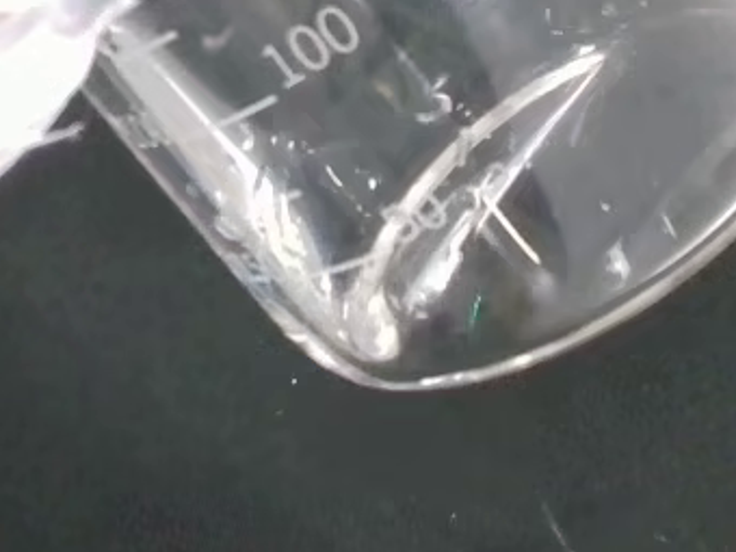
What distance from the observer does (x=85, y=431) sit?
9.34 inches

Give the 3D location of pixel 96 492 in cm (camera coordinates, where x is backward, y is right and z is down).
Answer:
(-23.5, -4.9, 3.9)

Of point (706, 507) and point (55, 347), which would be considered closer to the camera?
point (55, 347)

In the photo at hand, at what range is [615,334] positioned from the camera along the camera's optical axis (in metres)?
0.287

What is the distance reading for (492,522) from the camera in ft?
0.864

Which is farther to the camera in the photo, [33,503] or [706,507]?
[706,507]

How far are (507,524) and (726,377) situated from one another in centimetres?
6.4

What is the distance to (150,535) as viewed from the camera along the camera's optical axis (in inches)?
9.30

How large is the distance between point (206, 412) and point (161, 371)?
1.2 cm

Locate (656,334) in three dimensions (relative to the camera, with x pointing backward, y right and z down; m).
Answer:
(-0.291, 0.062, 0.013)

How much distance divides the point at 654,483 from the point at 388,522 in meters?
0.061

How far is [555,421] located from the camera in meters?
0.275

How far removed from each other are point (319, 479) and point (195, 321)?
39 millimetres

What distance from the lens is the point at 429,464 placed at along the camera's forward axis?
26.2 cm

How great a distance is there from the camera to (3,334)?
0.237 metres

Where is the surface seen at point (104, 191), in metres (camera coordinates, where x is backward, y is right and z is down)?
(-0.253, -0.051, -0.016)

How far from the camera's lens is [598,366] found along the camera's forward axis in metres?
0.283

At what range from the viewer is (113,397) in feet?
0.791

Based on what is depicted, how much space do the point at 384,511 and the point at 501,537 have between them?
2.5 centimetres
